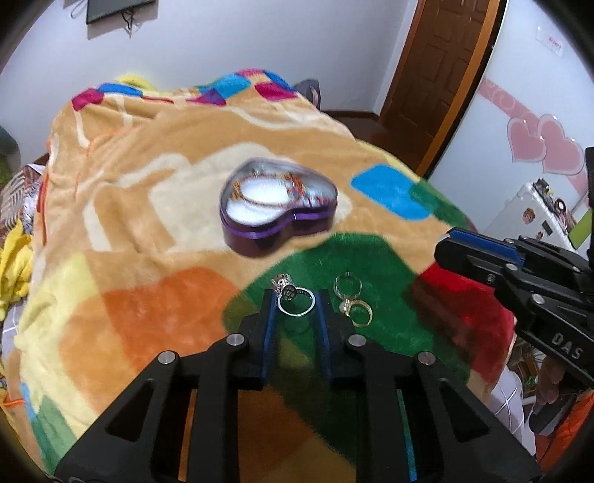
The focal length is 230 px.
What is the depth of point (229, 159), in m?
0.25
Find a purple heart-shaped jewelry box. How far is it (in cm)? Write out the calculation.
Position in the image: (278, 208)
Edge pixels: (219, 207), (336, 207)
Span in pixels = 336 − 219 = 117 px
Physical span ≈ 9.5 cm
Depth = focal length × physical span / span in pixels = 230 × 9.5 / 117 = 18.7 cm
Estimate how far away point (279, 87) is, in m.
0.60
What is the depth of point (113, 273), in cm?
11.9
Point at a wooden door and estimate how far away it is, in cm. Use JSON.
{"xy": [434, 67], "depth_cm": 117.2}
